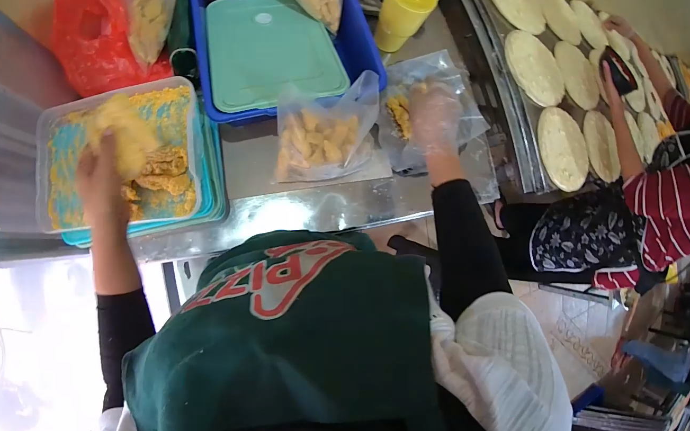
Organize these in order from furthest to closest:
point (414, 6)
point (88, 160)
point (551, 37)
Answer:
point (551, 37) → point (414, 6) → point (88, 160)

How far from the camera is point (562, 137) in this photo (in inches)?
25.71

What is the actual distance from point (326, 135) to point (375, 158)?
0.127 m

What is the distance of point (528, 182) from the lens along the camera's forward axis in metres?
0.661

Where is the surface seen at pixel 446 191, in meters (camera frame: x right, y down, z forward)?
(0.147, -0.034, 0.453)

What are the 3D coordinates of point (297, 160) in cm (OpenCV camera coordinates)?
(-7.8, -9.1, 52.9)

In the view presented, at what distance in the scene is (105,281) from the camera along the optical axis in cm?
27.6

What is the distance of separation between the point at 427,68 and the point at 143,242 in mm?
664

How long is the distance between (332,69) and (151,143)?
323 millimetres

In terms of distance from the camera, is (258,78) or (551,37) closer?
(258,78)

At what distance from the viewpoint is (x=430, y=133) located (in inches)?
17.72

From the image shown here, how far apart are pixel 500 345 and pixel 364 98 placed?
1.222 ft

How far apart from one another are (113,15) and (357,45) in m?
0.457

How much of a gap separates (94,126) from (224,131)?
0.975ft

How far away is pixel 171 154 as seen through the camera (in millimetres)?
409

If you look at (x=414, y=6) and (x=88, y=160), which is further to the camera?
(x=414, y=6)

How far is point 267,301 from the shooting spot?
0.228 meters

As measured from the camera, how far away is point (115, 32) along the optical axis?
422 millimetres

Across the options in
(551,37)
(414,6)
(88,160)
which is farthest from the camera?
(551,37)

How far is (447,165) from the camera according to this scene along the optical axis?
0.449m

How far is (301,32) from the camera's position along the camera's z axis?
532 millimetres

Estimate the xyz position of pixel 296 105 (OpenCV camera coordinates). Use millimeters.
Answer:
(-68, -159, 447)
